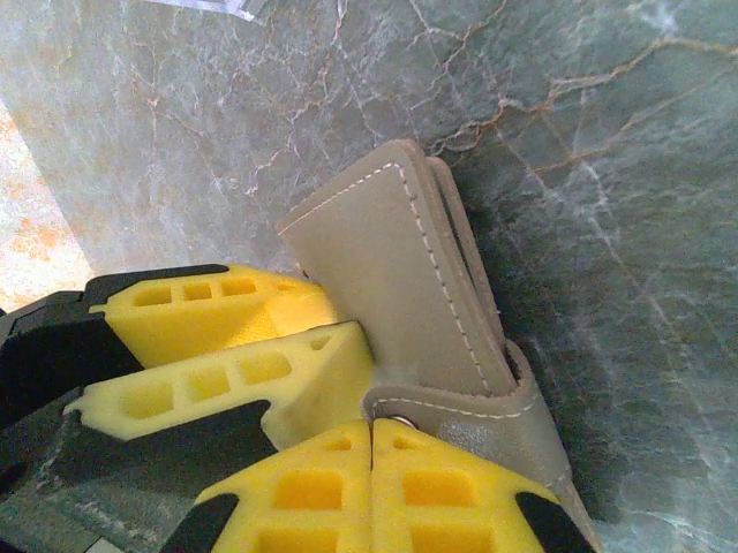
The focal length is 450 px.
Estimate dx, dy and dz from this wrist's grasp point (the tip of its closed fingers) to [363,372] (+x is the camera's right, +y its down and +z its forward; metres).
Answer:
(-0.003, -0.010, 0.019)

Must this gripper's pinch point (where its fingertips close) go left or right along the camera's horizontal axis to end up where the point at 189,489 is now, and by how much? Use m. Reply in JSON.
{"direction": "left", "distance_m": 0.034}

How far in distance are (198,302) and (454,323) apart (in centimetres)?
7.5

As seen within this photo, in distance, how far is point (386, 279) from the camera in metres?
0.094

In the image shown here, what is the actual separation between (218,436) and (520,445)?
5.4 cm

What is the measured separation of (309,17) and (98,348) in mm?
98

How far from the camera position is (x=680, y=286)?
0.072 metres

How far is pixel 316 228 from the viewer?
0.369 ft

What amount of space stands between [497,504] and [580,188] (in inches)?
2.05

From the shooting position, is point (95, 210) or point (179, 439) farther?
point (95, 210)

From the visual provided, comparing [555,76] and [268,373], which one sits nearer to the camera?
[555,76]

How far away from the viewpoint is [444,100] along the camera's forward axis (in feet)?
0.291

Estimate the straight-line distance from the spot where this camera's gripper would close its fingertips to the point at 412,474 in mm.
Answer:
24

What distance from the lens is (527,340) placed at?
0.101 metres

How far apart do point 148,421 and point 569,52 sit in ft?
0.314

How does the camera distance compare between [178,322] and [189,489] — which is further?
[178,322]

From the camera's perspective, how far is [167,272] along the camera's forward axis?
0.137 metres

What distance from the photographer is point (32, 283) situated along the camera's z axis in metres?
0.600

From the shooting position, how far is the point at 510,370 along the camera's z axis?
0.276 feet

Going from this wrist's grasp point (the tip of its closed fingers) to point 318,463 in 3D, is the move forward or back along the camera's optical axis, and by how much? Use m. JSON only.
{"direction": "back", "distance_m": 0.021}

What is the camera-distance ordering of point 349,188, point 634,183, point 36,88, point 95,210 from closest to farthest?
point 634,183 → point 349,188 → point 36,88 → point 95,210

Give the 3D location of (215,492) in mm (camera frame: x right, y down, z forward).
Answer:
(-23, 32, 65)

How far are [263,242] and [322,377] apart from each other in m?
0.091

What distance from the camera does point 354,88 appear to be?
0.344 feet

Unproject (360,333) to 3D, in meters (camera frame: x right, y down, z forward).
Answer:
(-0.003, 0.015, 0.113)

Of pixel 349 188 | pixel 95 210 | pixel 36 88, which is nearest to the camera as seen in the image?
pixel 349 188

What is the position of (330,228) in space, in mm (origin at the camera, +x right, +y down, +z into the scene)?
(-10, -10, 106)
